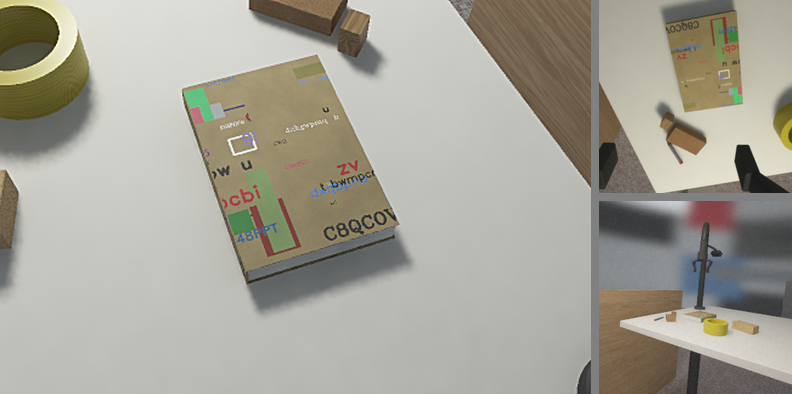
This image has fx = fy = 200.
As the crow flies, the box at [686, 139] to the block at [667, 121] is 2.8 inches.
Of the book at [707, 60] and the box at [686, 139], the camera is farther from the box.
The depth gap between point [782, 76] and the farther pencil at [675, 153] is 3.3 inches.
The estimated depth of the block at [667, 121] from the camera is 17.1 inches.
